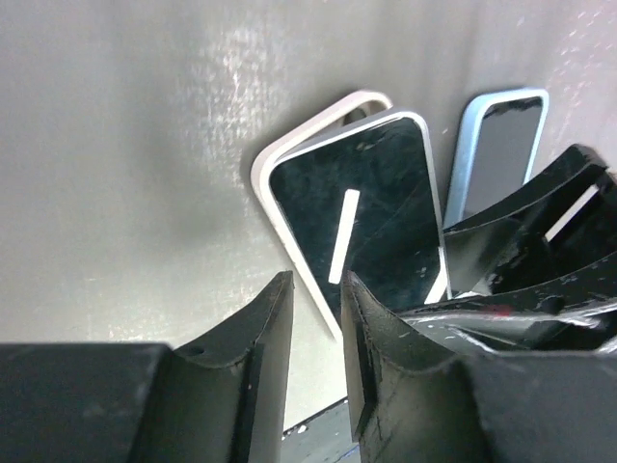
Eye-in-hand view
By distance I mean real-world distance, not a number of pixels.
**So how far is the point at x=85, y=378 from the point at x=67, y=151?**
11.5 cm.

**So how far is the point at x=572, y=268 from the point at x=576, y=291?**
3.8 cm.

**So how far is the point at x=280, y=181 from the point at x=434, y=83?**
10.7 cm.

